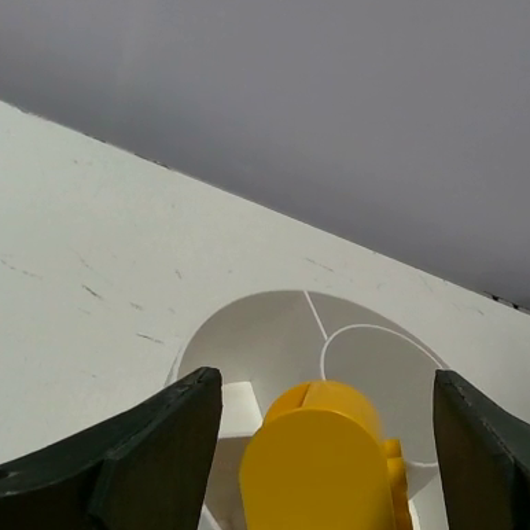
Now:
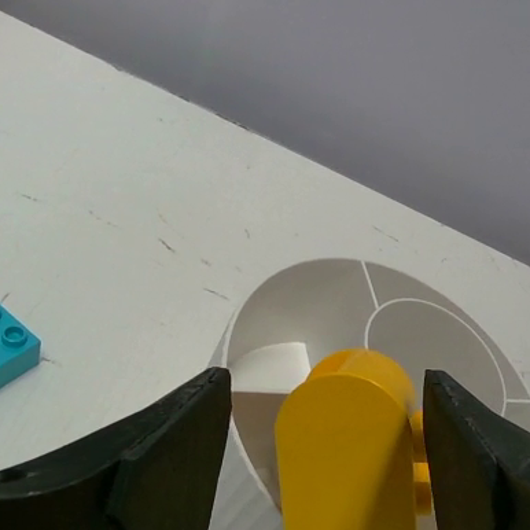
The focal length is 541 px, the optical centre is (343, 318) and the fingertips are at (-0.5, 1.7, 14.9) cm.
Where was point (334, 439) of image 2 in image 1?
[304, 482]
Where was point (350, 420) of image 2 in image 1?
[320, 459]
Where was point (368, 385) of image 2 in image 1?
[335, 416]
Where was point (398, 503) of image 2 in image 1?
out of view
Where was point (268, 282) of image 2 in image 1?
[210, 320]
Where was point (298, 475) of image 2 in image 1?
[268, 527]
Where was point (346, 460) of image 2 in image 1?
[319, 504]
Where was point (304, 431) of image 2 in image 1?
[270, 477]
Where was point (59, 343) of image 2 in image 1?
out of view
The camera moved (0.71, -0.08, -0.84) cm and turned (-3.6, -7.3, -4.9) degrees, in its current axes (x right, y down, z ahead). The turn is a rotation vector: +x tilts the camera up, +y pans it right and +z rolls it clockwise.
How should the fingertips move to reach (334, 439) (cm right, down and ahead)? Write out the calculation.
Same point in image 1: (304, 482)
Lens distortion: small
With the camera's turn undone = (304, 482) rotated by (3.6, 7.3, 4.9) degrees = (361, 444)
Parallax in x = 361 − 334 = 27 px
Pixels from centre = 361 − 343 = 18 px
Depth = (focal length × move right − pixels from centre × move ahead) / parallax = (541 × 0.71 − 18 × (-0.84)) / 27 = (384.11 − (-15.12)) / 27 = 399.23 / 27 = 14.8 cm
Right of the camera = (x − centre x) × depth / focal length = (334 − 343) × 14.8 / 541 = -0.2 cm
Down from the camera = (y − centre y) × depth / focal length = (439 − 318) × 14.8 / 541 = 3.3 cm
Offset = (right, down, depth) − fingertips = (-0.2, 3.3, 14.8) − (-0.5, 1.7, 14.9) = (0.3, 1.6, -0.1) cm
Is that point where the fingertips would close? yes
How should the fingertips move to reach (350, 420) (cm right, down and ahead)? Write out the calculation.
Same point in image 1: (320, 459)
Lens distortion: small
With the camera's turn undone = (320, 459) rotated by (3.6, 7.3, 4.9) degrees = (378, 424)
Parallax in x = 378 − 350 = 28 px
Pixels from centre = 378 − 343 = 35 px
Depth = (focal length × move right − pixels from centre × move ahead) / parallax = (541 × 0.71 − 35 × (-0.84)) / 28 = (384.11 − (-29.4)) / 28 = 413.51 / 28 = 14.8 cm
Right of the camera = (x − centre x) × depth / focal length = (350 − 343) × 14.8 / 541 = 0.2 cm
Down from the camera = (y − centre y) × depth / focal length = (420 − 318) × 14.8 / 541 = 2.8 cm
Offset = (right, down, depth) − fingertips = (0.2, 2.8, 14.8) − (-0.5, 1.7, 14.9) = (0.7, 1.1, -0.1) cm
Is that point where the fingertips would close? yes
